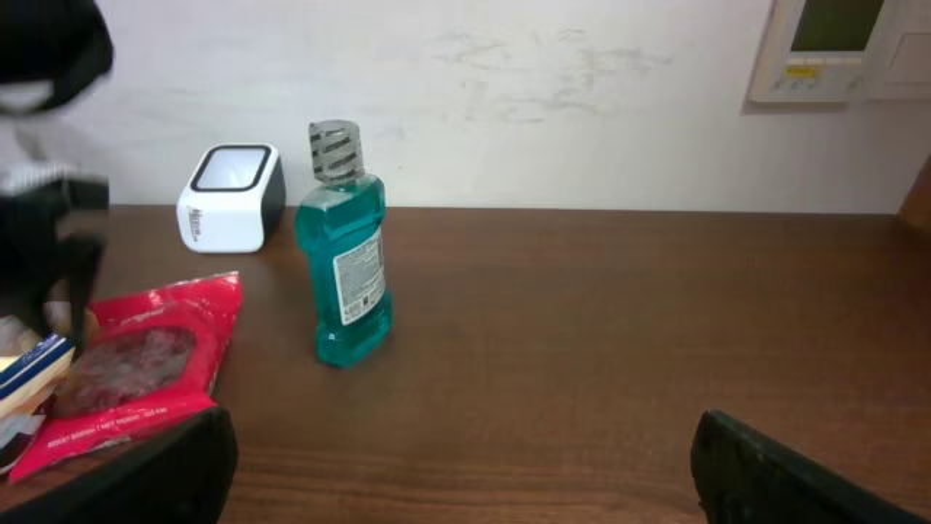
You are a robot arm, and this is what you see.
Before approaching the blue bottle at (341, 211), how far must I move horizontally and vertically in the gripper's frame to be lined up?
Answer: left: 7.8 centimetres and down: 2.6 centimetres
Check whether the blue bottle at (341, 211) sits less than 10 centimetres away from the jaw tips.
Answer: no
